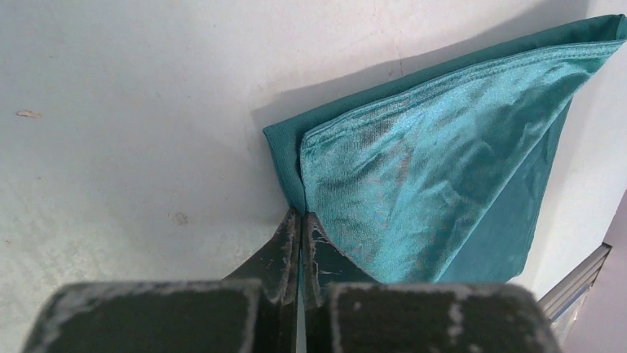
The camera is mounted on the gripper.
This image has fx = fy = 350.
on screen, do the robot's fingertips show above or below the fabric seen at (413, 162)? The robot's fingertips appear below the fabric seen at (413, 162) in the image.
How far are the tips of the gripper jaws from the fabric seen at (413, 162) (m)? Measured at the fingertips, my distance to the fabric seen at (413, 162) is 0.070 m.
